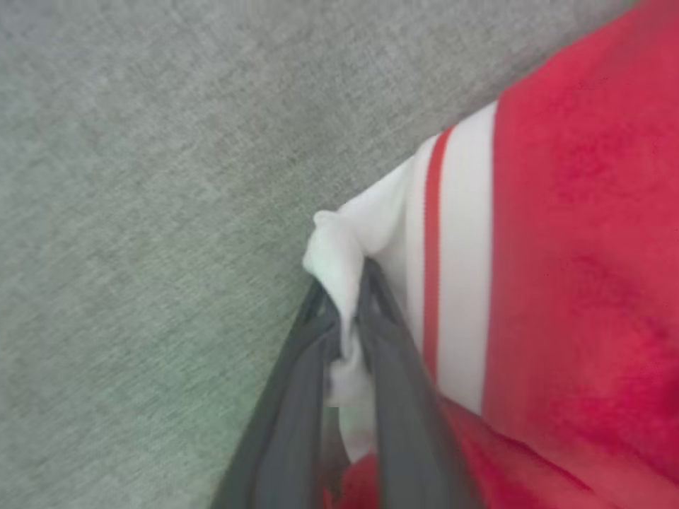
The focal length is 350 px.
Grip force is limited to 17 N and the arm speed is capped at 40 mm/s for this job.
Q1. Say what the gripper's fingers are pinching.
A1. a bunched white part of the cloth

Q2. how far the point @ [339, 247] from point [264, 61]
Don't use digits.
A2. two inches

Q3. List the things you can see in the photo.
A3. red and white cloth, grey fabric surface, dark gripper fingers

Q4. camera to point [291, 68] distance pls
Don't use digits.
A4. three inches

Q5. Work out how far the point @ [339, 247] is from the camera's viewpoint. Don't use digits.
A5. three inches

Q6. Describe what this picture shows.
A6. A gripper with two dark fingers pinches the white part of a red cloth with white and red stripes, against a plain grey fabric surface.

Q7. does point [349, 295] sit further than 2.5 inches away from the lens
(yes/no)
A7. yes

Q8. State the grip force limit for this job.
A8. The grip force limit is 17 N.

